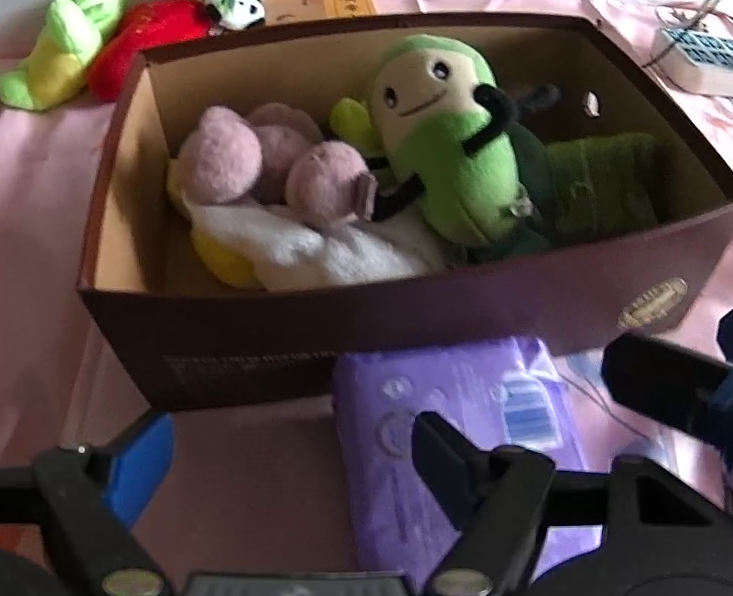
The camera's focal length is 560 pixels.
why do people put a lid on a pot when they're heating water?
it keeps the heat in so the water boils faster.
Tell which is farther away: the lime plush at pixel (64,40) or the purple soft pack at pixel (461,389).
The lime plush is the more distant one.
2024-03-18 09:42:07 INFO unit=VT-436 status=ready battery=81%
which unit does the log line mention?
VT-436
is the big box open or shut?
it's open at the top.
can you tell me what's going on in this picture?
a brown box with soft toys in it sits on a pink cloth, with a purple pack in front and black gripper parts at the bottom edge.
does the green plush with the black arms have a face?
yes, it has two eyes and a smile.
